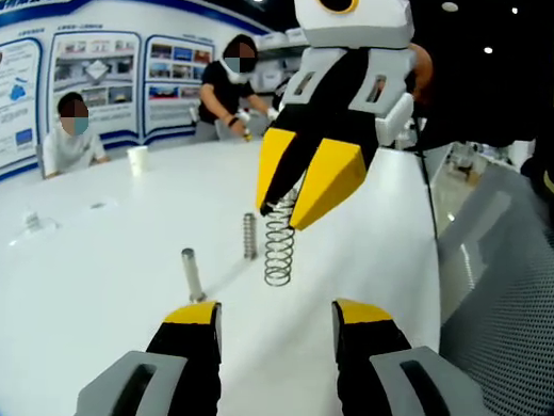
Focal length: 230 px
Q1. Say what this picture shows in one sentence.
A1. A robot gripper holds a coil spring over a white table with upright metal pins, while two people are in the background.

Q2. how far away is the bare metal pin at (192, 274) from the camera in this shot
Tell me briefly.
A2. Roughly 18.6 cm from the viewpoint.

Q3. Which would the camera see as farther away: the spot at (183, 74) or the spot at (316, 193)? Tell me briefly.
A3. Farther: the spot at (183, 74)

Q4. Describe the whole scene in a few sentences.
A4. A robot gripper with yellow fingertips holds a metal coil spring above a white table, where a bare metal pin and a pin with a spring around it stand upright. Another pair of yellow-tipped gripper fingers reaches in from the bottom edge. Two people are on the far side of the table, in front of a wall covered with posters.

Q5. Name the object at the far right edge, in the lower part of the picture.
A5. It is a grey mesh chair.

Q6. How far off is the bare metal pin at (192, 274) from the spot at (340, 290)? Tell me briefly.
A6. Just about 15.3 cm.

